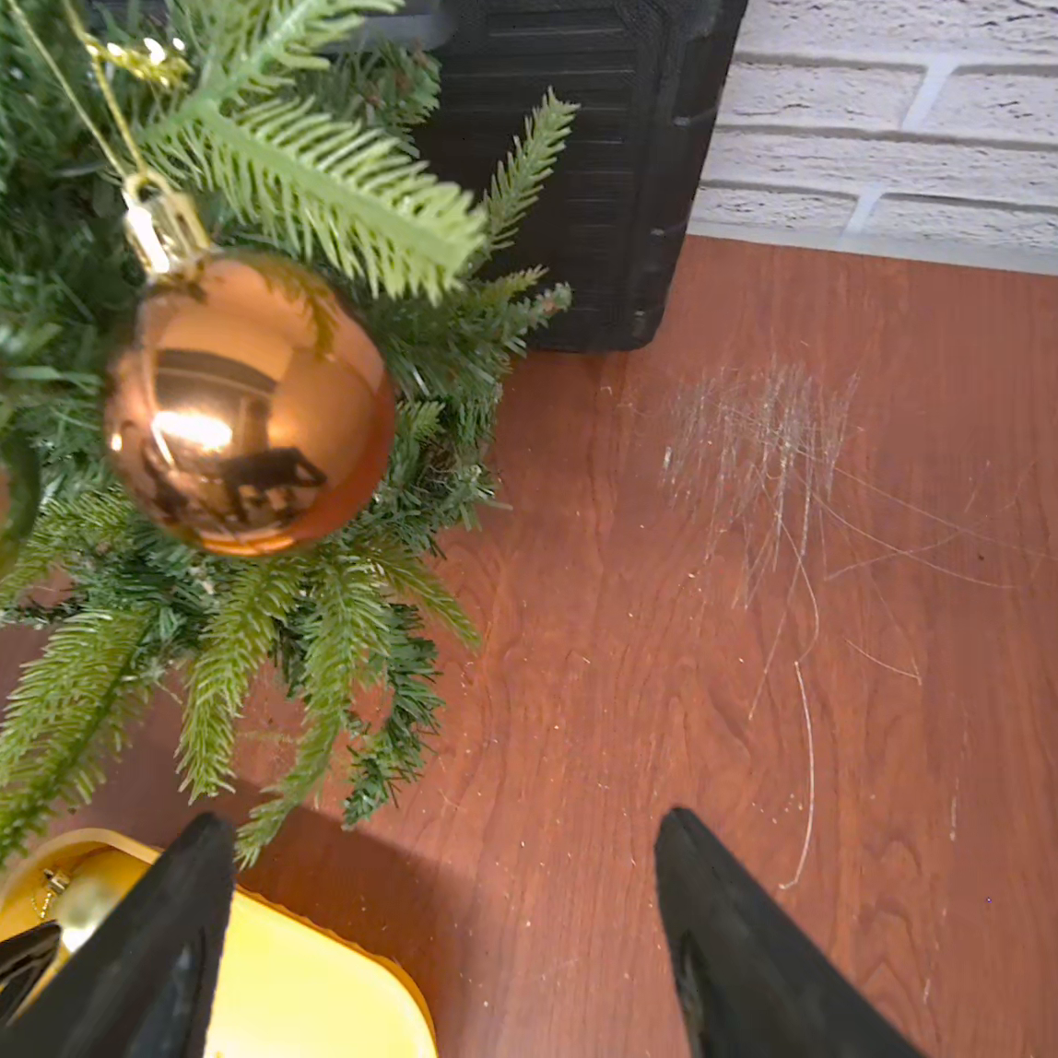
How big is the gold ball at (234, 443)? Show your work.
Real size ≈ 4.5 cm
Edge pixels: (189, 538), (316, 276)
Apparent size = √((316 − 189)² + (538 − 276)²) = 291 px
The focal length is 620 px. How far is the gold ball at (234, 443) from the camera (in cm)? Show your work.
Distance from the camera = focal length × real size / apparent size = 620 × 4.5 / 291 = 9.6 cm
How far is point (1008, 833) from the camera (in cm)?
32.9
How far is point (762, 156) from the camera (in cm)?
49.0
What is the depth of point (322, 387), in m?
0.094
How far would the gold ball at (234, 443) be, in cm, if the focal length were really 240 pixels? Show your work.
Distance from the camera = focal length × real size / apparent size = 240 × 4.5 / 291 = 3.7 cm
